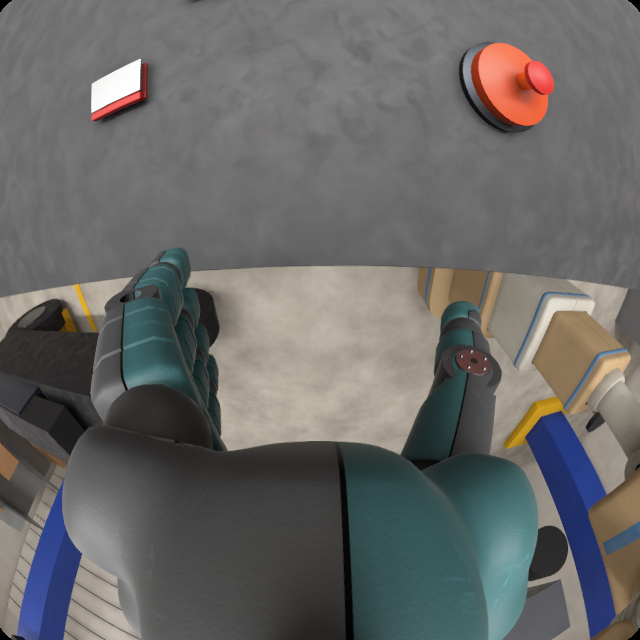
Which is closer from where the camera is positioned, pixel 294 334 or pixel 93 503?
pixel 93 503

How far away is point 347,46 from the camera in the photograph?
16.6 cm

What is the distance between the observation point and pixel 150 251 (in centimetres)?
28.7

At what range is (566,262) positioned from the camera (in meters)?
0.283

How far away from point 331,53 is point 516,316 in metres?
0.787

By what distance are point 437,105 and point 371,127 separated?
0.262ft

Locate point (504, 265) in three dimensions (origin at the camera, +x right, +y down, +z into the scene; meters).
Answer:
(0.246, -0.073, 0.294)

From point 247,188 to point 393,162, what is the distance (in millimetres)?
155

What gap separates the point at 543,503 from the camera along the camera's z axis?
2.125 meters

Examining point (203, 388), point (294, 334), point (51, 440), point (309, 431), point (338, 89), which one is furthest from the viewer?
point (309, 431)

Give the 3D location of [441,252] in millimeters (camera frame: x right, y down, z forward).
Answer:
(145, -80, 290)

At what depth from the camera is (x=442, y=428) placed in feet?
0.268

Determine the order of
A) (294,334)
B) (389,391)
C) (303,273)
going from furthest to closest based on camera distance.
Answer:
(389,391) → (294,334) → (303,273)

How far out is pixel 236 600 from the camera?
0.014 m

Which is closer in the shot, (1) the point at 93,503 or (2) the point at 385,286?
(1) the point at 93,503

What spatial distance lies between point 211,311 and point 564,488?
9.960 ft

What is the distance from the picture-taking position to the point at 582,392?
0.397 meters

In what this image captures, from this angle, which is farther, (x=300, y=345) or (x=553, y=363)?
(x=300, y=345)

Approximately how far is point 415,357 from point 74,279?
1569mm

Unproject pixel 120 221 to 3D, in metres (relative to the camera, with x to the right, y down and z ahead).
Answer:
(-0.257, -0.127, 0.262)

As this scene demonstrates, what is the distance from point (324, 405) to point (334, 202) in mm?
1631

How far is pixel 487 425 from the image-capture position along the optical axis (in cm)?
8.2

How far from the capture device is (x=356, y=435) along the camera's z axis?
194.7 centimetres
